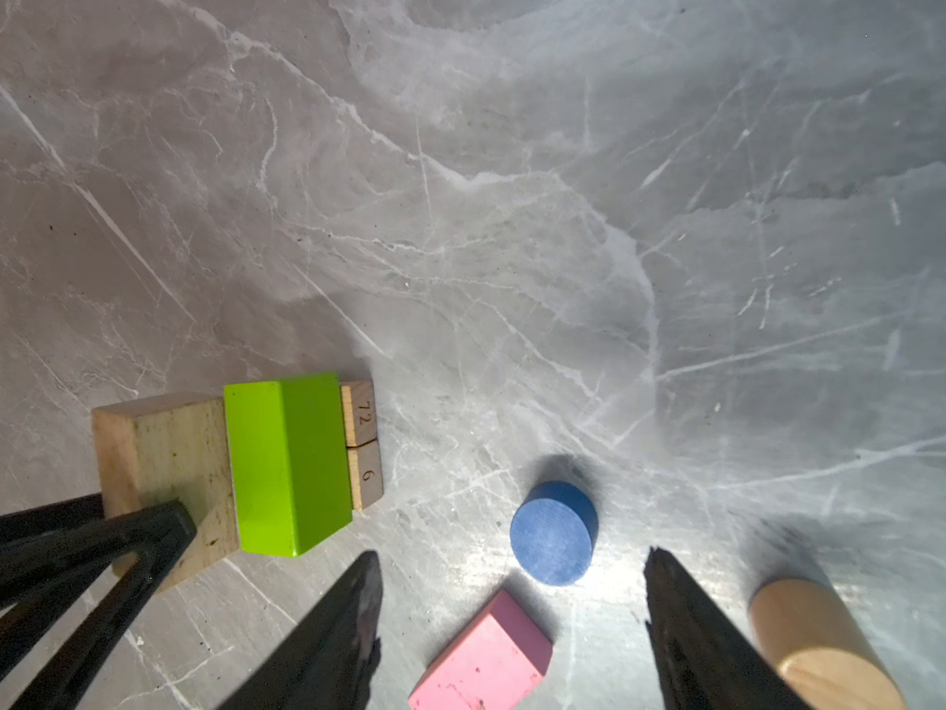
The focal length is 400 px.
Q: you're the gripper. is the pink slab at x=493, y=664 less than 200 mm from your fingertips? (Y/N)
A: Y
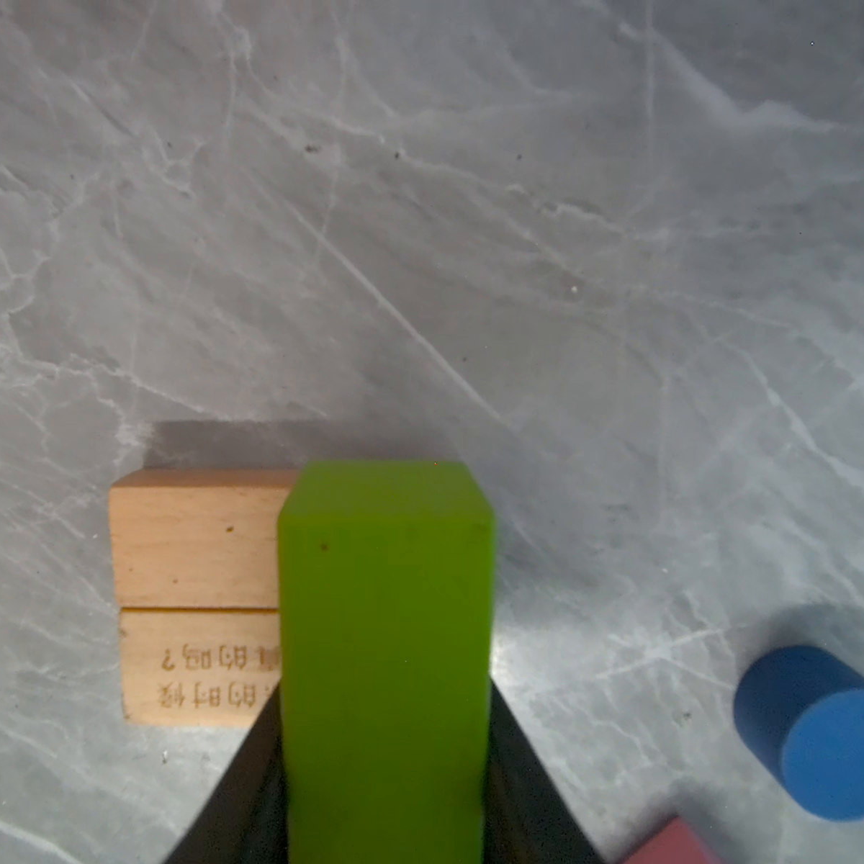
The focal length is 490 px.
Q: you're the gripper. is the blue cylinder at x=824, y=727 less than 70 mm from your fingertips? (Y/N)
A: N
